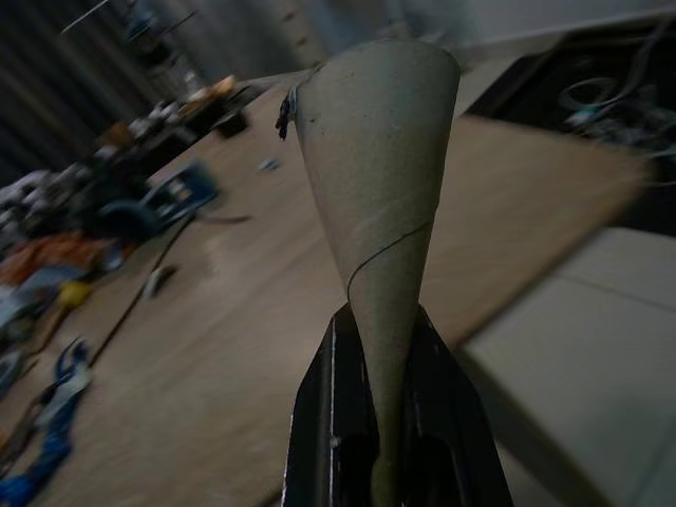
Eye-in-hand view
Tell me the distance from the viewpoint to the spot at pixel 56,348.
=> 47.3 centimeters
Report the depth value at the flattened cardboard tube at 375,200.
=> 8.7 centimeters
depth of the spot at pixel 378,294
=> 8.0 centimeters
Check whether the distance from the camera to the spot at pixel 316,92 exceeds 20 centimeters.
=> no
